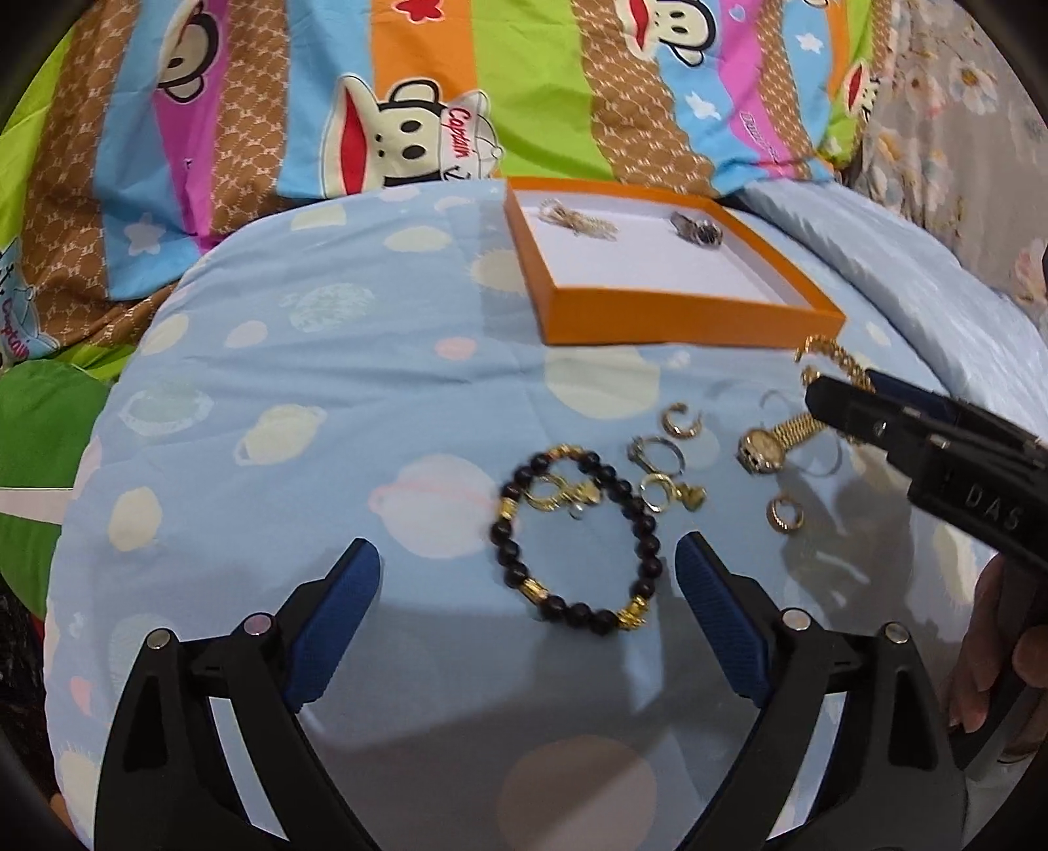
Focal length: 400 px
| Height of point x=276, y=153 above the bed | 2.0 inches |
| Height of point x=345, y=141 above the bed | 1.9 inches |
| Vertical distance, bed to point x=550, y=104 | 3.1 inches |
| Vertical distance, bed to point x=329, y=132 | 2.4 inches |
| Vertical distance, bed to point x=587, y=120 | 2.4 inches |
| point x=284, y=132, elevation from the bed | 2.9 inches |
